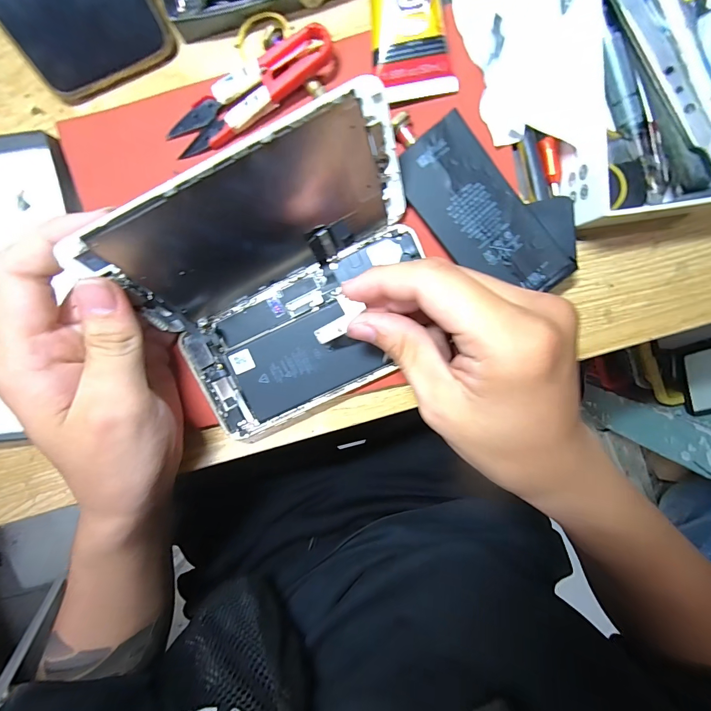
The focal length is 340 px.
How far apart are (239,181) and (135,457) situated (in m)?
0.133

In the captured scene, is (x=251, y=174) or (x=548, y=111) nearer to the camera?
(x=251, y=174)

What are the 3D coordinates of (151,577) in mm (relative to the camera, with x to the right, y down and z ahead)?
(-143, 156, 242)

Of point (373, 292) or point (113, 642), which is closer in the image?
point (373, 292)

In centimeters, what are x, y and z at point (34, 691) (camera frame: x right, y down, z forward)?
(-22.7, 23.7, 24.3)

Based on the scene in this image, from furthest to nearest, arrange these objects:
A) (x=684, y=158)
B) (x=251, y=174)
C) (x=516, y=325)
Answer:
(x=684, y=158) → (x=251, y=174) → (x=516, y=325)

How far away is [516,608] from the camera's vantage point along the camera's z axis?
24.7cm

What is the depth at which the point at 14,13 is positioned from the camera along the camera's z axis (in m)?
0.172

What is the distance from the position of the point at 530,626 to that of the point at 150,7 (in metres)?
0.439

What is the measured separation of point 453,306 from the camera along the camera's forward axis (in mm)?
134

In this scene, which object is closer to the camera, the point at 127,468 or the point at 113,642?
the point at 127,468

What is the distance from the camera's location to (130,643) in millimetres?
260

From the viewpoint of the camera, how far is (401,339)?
0.164 metres

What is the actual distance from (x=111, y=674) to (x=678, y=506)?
98.4 centimetres

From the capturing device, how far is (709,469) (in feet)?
1.730

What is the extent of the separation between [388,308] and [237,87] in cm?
14.5

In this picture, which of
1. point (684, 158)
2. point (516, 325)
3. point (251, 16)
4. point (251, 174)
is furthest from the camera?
point (251, 16)

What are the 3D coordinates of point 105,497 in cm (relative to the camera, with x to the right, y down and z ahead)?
(-12.0, 6.8, 16.5)

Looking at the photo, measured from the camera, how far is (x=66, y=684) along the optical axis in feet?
0.807

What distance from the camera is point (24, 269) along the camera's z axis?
0.142 meters

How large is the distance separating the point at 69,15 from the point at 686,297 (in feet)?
1.227

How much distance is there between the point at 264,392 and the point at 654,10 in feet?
0.894

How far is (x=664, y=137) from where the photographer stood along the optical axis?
0.567 feet
